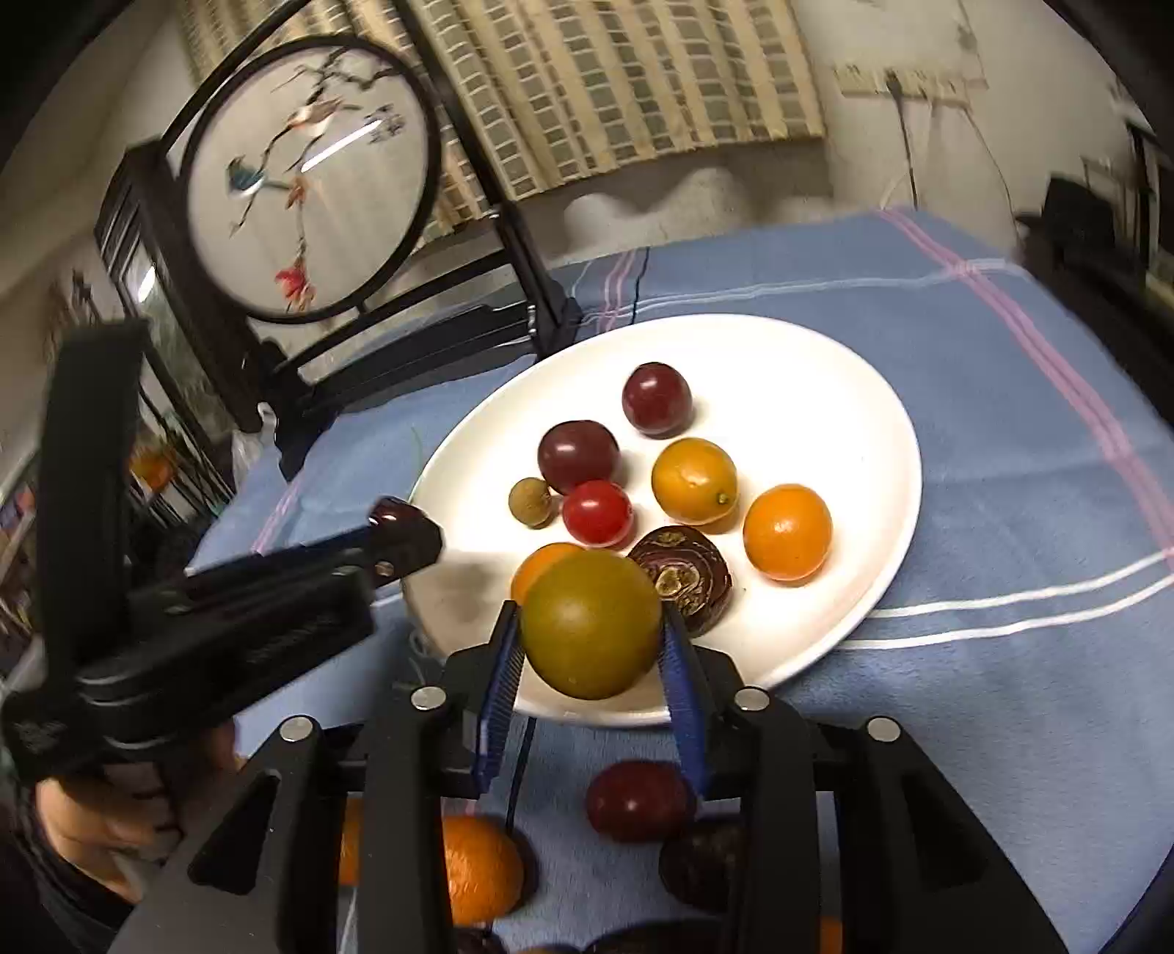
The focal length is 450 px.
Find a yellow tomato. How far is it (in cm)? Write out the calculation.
Position in the image: (694, 481)
Edge pixels: (651, 482), (738, 482)
Size in the image = 738 - 651 = 87 px
Real size ≈ 3.6 cm
Distance from the camera = focal length * real size / size in the image = 450 * 3.6 / 87 = 18.6 cm
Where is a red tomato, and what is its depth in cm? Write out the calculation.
Position in the image: (599, 512)
Edge pixels: (562, 514), (634, 514)
Size in the image = 634 - 562 = 72 px
Real size ≈ 3.1 cm
Distance from the camera = focal length * real size / size in the image = 450 * 3.1 / 72 = 19.4 cm
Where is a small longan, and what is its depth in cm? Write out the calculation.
Position in the image: (530, 501)
Edge pixels: (517, 483), (548, 524)
Size in the image = sqrt((548 - 517)^2 + (524 - 483)^2) = 51 px
Real size ≈ 2.6 cm
Distance from the camera = focal length * real size / size in the image = 450 * 2.6 / 51 = 22.9 cm
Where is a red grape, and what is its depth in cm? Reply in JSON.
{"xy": [635, 800], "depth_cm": 11.1}
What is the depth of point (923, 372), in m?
0.21
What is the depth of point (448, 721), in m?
0.07
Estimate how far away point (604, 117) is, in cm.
63.6
